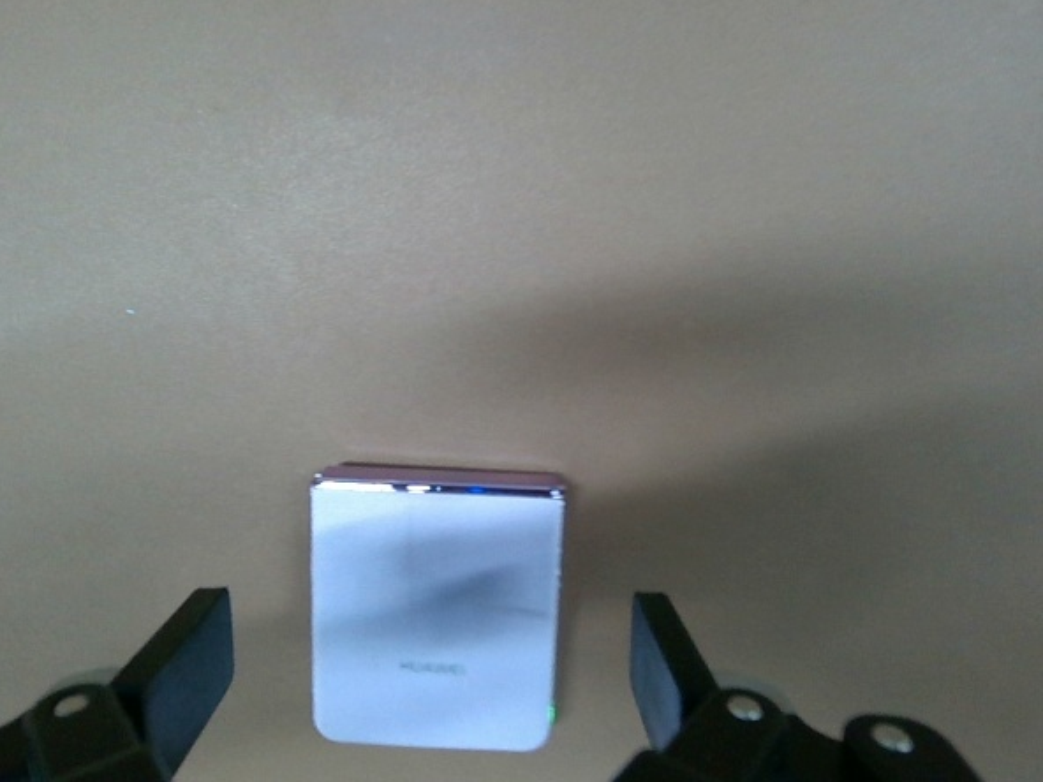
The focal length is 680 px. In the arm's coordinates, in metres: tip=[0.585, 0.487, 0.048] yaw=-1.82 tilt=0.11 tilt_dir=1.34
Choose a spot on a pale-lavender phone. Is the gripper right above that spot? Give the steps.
Pale-lavender phone: pixel (437, 604)
Going straight down, the gripper lands at: (458, 551)
Error right in the picture ≈ -0.007 m
Error up in the picture ≈ -0.017 m
Picture right, in the arm's axes = (cos(yaw), sin(yaw)) = (cos(-1.82), sin(-1.82)) = (-0.247, -0.969)
Picture up, in the arm's axes = (-sin(yaw), cos(yaw)) = (0.969, -0.247)
Move = error right · picture right + error up · picture up = -0.007 · (-0.247, -0.969) + (-0.017) · (0.969, -0.247) = (-0.015, 0.011) m
New position = tip + move = (0.585, 0.487) + (-0.015, 0.011) = (0.570, 0.498) m
Distance to move = √((-0.015)² + 0.011²) = 0.019 m
Lined up (within 0.02 m)? 0.019 < 0.02, so yes
